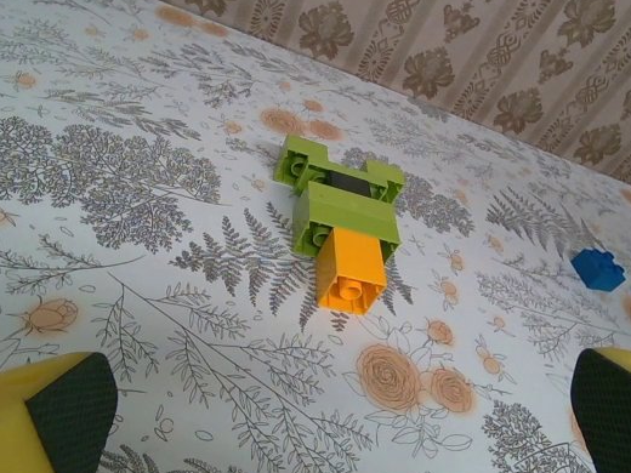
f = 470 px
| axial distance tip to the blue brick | 280 mm |
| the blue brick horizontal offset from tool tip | 232 mm to the right |
